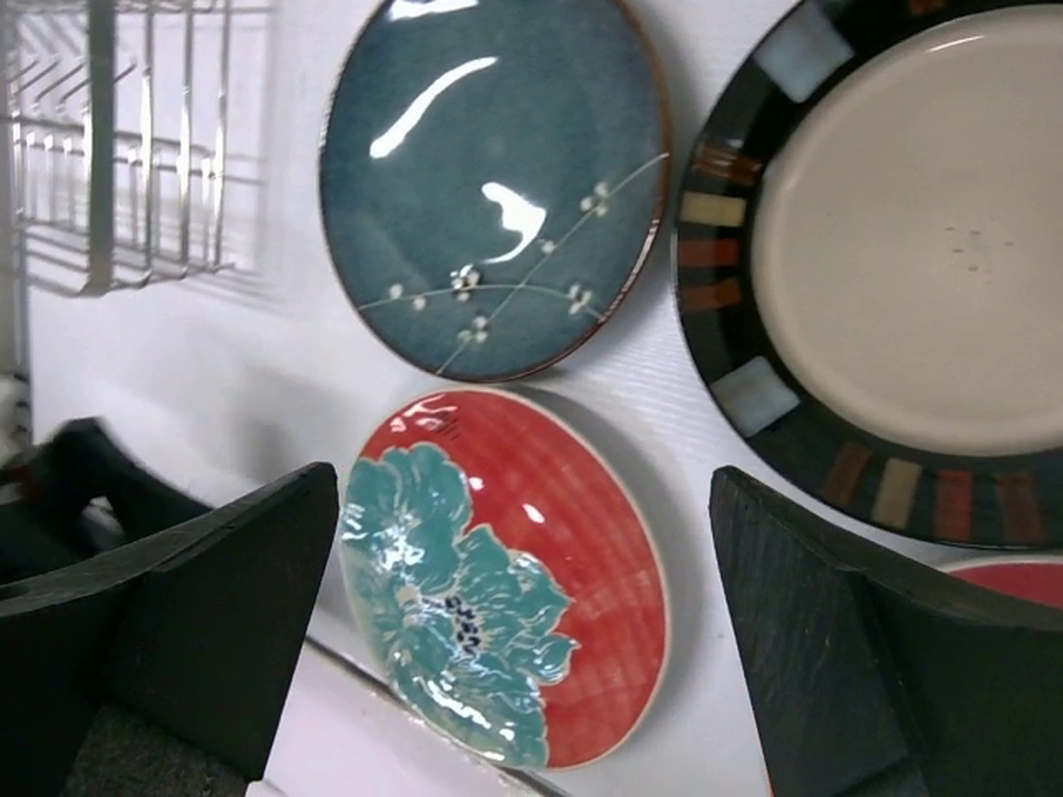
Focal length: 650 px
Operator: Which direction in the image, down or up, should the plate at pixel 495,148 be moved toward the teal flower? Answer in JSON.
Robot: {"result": "down"}
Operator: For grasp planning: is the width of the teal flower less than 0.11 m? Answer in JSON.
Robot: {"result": false}
